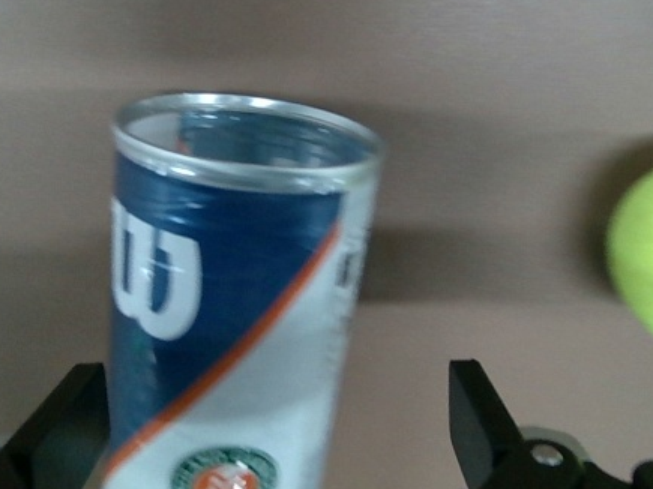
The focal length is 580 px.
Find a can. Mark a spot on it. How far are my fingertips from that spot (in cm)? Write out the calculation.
Where the fingertips would meet: pixel (279, 371), depth ≈ 16.4 cm
Can: pixel (245, 194), depth ≈ 13.4 cm
Forward = object depth - fingertip depth = 13.4 - 16.4 = -3.0 cm
Right of the fingertips ≈ -0.6 cm
Down from the fingertips ≈ -5.2 cm
Total distance = √(forward² + right² + down²) = √((-3.0)² + (-0.6)² + (-5.2)²) = 6.0 cm
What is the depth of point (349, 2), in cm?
18.5
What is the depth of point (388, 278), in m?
0.213
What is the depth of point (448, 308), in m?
0.215
